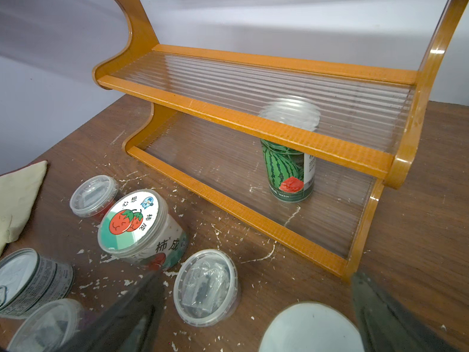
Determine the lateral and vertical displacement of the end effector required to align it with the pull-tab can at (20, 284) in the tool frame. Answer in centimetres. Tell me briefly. It's 29.4 centimetres to the left and 14.3 centimetres down.
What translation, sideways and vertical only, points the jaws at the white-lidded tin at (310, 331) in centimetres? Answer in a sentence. Along its own axes, the gripper should go toward the white-lidded tin at (310, 331) by 4.1 centimetres to the right and 7.7 centimetres down.
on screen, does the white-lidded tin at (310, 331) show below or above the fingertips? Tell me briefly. The white-lidded tin at (310, 331) appears below the fingertips in the image.
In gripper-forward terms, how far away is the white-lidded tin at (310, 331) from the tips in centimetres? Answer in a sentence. For the fingertips to be even with the white-lidded tin at (310, 331), the arm must advance 2.0 centimetres.
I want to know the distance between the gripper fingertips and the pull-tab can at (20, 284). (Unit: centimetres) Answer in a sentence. The distance from the fingertips to the pull-tab can at (20, 284) is 34.2 centimetres.
